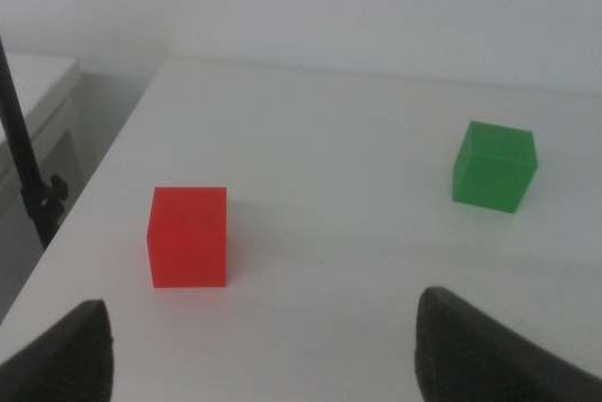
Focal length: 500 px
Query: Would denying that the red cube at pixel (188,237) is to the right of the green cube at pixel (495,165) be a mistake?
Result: no
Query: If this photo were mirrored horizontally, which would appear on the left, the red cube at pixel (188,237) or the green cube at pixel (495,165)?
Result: the green cube
